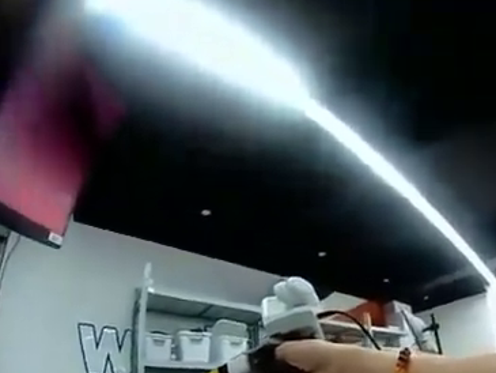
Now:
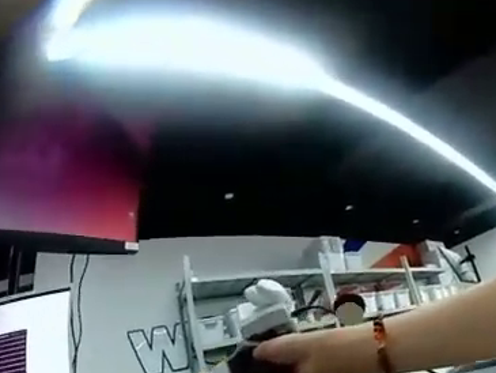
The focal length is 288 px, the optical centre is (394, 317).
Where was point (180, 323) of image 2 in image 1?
[130, 330]
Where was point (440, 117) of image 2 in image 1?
[431, 178]
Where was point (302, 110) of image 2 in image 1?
[296, 141]
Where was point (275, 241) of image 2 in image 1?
[242, 271]
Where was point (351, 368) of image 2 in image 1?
moved
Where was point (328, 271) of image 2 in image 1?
hidden
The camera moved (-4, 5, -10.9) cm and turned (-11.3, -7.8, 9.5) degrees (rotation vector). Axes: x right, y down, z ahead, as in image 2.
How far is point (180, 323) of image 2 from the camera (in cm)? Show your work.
Match in image 1: (130, 330)
Lens distortion: too large to triangulate
Depth ≈ 211.8 cm
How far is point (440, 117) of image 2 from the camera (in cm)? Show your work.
Match in image 1: (431, 178)
Lens distortion: too large to triangulate
Depth ≈ 238.6 cm
